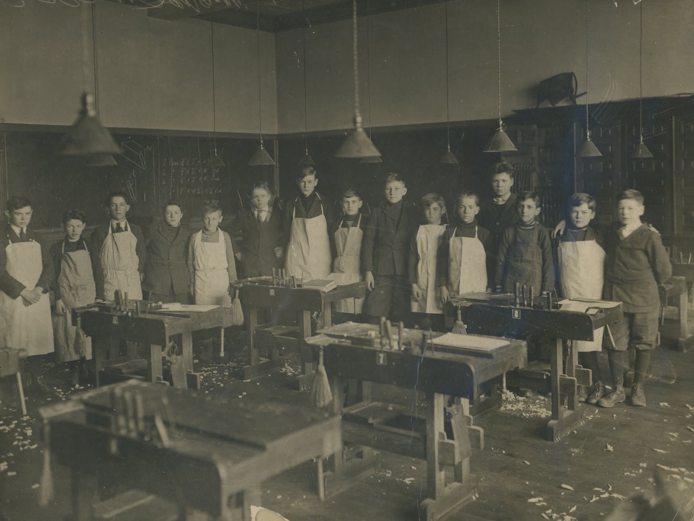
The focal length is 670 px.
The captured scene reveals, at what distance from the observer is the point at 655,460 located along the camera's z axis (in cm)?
380

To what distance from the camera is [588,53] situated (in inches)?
199

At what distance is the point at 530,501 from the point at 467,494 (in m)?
0.32

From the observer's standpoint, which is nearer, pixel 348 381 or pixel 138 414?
pixel 138 414

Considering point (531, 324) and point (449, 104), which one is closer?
point (531, 324)

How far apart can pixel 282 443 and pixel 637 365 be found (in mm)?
2990

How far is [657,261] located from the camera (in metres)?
4.38

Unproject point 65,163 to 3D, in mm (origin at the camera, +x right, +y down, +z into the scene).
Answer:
(-2056, -704, 4870)

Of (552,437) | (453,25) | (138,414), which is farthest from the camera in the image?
(453,25)

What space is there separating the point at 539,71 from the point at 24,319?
469 centimetres

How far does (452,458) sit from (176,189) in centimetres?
458

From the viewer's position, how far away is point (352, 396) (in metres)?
4.28

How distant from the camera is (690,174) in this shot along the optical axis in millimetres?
3768

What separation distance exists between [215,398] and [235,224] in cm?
389

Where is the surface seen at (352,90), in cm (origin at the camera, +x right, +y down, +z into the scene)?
(5, -155, 612)

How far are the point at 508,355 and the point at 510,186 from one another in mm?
2689

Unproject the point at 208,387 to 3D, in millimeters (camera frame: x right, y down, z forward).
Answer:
(-1065, 977, 5140)

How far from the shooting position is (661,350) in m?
5.17

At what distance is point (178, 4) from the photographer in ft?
15.5

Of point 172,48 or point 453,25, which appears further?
point 453,25

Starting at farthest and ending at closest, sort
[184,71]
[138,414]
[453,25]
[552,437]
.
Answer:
[453,25], [184,71], [552,437], [138,414]

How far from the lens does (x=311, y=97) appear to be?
6202 millimetres

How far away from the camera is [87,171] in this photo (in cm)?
522
